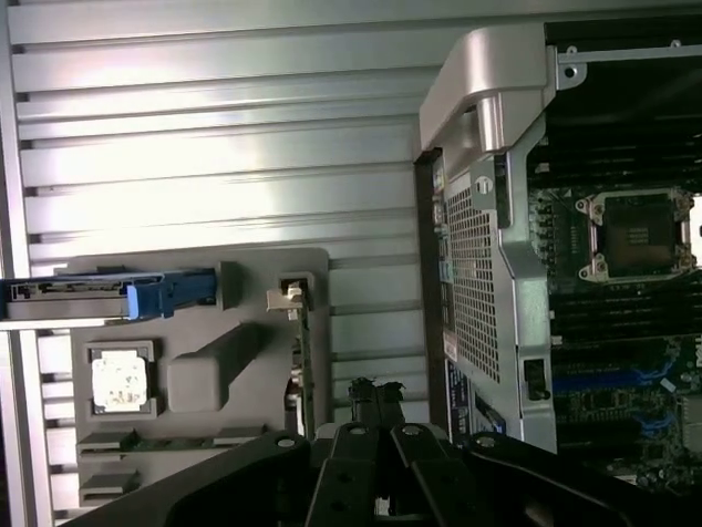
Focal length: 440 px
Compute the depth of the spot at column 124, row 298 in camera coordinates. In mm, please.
215 mm from the camera.
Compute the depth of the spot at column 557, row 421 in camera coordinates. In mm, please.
359 mm from the camera.
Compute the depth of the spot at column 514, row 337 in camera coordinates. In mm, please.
208 mm from the camera.
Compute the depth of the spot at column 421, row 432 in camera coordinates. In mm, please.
111 mm from the camera.
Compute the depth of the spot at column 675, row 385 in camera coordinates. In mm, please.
359 mm from the camera.
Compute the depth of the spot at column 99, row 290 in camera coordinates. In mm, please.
216 mm from the camera.
